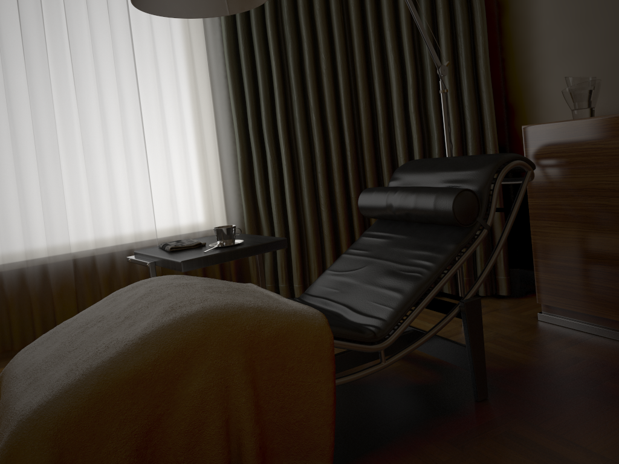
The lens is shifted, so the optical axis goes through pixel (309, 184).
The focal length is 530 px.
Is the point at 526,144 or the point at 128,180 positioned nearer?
the point at 526,144

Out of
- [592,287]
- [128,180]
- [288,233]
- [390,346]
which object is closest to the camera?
[390,346]

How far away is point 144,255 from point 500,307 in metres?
1.76

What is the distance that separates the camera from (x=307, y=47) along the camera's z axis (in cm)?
304

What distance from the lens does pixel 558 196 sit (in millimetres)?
2277

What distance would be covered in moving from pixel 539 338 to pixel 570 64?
1.33 metres

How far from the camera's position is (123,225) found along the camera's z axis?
3.01m

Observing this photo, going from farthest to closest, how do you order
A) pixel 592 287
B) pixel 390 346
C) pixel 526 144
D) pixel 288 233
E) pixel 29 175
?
pixel 288 233 → pixel 29 175 → pixel 526 144 → pixel 592 287 → pixel 390 346

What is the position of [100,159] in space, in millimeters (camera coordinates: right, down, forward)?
(-1155, -134, 2951)

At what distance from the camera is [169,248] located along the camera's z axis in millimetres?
2269

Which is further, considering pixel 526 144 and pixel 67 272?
pixel 67 272

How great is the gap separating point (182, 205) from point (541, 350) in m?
2.05

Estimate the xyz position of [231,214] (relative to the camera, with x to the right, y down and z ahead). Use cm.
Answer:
(-48, 19, 329)

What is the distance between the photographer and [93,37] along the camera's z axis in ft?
9.55

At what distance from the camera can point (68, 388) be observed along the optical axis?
119cm

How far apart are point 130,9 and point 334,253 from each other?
71.5 inches

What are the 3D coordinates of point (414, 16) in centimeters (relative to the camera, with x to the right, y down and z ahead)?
(46, -73, 233)

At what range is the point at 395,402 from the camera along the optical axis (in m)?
1.82

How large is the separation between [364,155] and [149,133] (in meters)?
1.25

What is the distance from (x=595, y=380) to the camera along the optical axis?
182 cm

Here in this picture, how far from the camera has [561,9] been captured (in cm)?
264

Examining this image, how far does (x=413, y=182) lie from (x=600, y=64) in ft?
3.75

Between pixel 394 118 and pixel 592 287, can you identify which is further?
pixel 394 118
